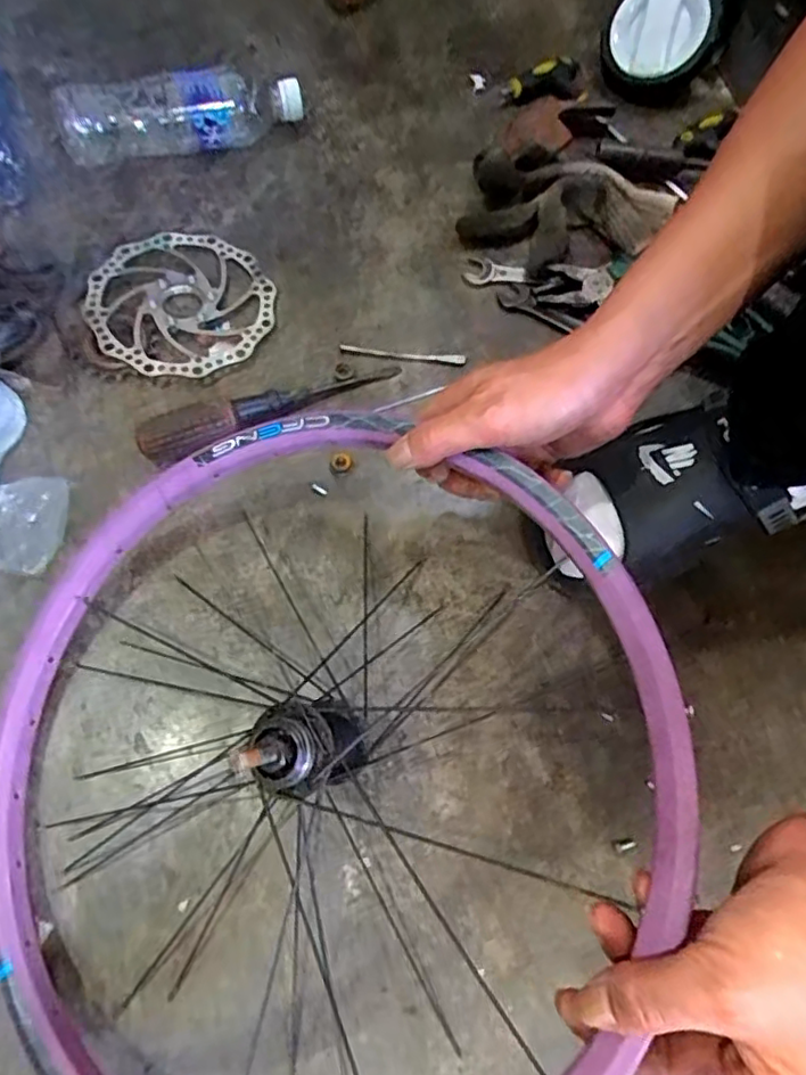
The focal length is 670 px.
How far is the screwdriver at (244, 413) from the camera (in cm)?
53.3
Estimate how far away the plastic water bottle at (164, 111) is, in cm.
61.4
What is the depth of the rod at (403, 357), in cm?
57.0
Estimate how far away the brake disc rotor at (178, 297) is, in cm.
57.0
